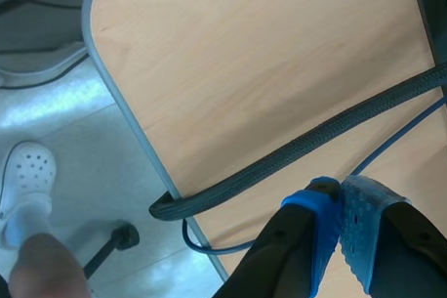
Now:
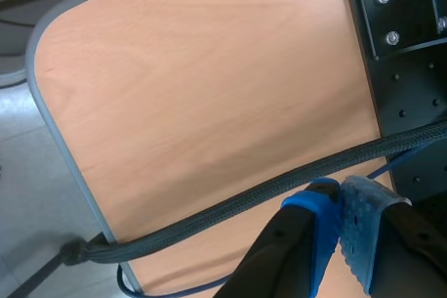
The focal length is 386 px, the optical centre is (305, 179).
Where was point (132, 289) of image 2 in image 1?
[199, 244]
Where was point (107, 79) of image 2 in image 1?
[161, 32]
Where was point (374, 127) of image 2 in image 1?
[429, 59]
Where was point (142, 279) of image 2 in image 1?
[208, 234]
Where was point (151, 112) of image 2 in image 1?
[205, 63]
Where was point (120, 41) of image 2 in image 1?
out of view
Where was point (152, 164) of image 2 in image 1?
[210, 116]
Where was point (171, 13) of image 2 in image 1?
out of view
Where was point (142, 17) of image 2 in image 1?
out of view
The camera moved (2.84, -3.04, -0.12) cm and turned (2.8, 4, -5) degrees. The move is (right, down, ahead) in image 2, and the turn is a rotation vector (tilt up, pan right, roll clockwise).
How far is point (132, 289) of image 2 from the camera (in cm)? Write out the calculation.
Same point in image 1: (199, 244)
Lens distortion: small
Without the rotation = (199, 244) rotated by (-2.8, -4, 5) degrees = (162, 254)
Disparity in y = 254 - 289 = -35 px
Pixels from centre = 254 - 179 = 75 px
Depth = (focal length × move down - pixels from centre × move ahead) / disparity = (386 × (-3.04) - 75 × (-0.12)) / (-35) = (-1173.44 - (-9)) / (-35) = -1164.44 / (-35) = 33.3 cm
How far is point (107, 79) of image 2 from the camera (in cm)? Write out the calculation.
Same point in image 1: (161, 32)
Lens distortion: small
Without the rotation = (161, 32) rotated by (-2.8, -4, 5) degrees = (145, 36)
Disparity in y = 36 - 79 = -43 px
Pixels from centre = 36 - 179 = -143 px
Depth = (focal length × move down - pixels from centre × move ahead) / disparity = (386 × (-3.04) - (-143) × (-0.12)) / (-43) = (-1173.44 - 17.16) / (-43) = -1190.6 / (-43) = 27.7 cm
